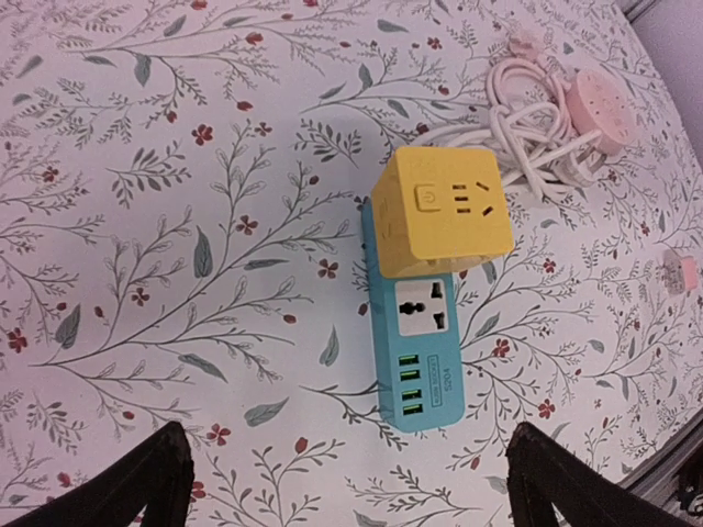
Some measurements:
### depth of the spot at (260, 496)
21.0 centimetres.

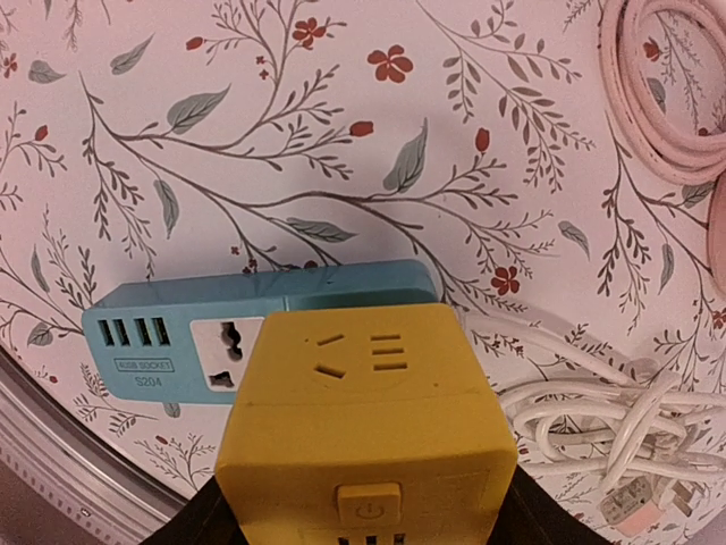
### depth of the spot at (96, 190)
15.5 centimetres.

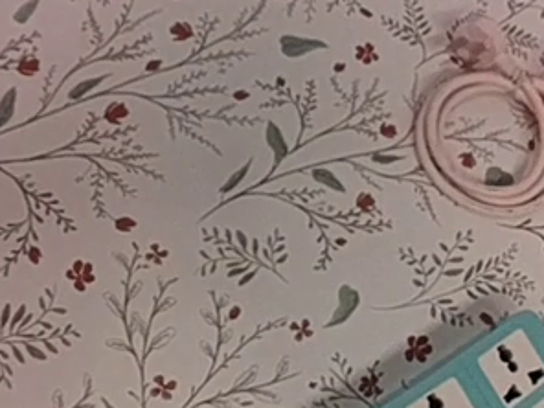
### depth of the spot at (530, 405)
30.9 centimetres.

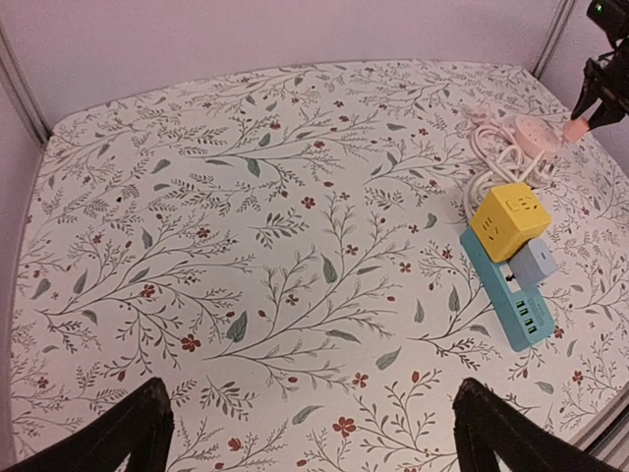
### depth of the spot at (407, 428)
26.3 centimetres.

